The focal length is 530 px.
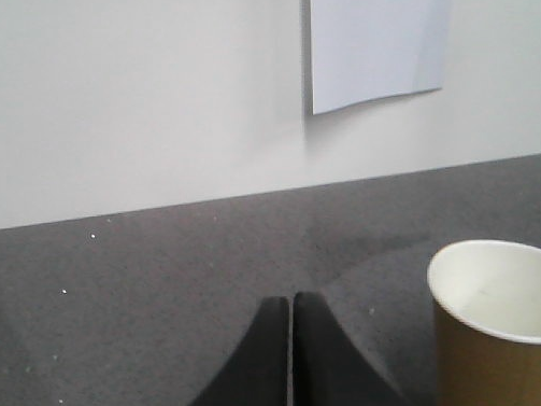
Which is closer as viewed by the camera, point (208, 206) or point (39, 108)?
point (39, 108)

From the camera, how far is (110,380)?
42.1 centimetres

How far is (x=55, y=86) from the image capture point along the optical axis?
0.599 m

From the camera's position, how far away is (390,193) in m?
0.681

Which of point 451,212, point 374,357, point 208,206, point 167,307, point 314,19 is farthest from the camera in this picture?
point 208,206

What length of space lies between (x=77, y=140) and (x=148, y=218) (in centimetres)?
12.2

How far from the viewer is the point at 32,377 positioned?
43.0 cm

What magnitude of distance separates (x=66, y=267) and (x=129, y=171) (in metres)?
0.145

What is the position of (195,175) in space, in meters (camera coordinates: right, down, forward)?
(-0.095, -0.035, 0.680)

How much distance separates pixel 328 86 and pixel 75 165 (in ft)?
1.026

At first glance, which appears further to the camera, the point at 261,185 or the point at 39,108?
the point at 261,185

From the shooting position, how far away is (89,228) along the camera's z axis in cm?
64.4

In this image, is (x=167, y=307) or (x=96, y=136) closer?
(x=167, y=307)

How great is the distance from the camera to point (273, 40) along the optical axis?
624 mm

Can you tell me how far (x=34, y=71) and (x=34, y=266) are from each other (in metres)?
0.210

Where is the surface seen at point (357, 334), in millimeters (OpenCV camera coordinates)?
(74, 111, 450)

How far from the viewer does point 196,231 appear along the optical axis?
624mm

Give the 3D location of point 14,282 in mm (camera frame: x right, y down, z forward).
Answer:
(-257, 80, 553)

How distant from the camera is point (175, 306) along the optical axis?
49.9 centimetres

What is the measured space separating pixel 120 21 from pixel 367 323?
0.406 metres

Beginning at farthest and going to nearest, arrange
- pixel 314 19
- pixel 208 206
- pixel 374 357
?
pixel 208 206 > pixel 314 19 > pixel 374 357

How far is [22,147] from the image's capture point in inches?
24.50

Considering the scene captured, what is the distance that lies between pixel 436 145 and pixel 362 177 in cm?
11.0
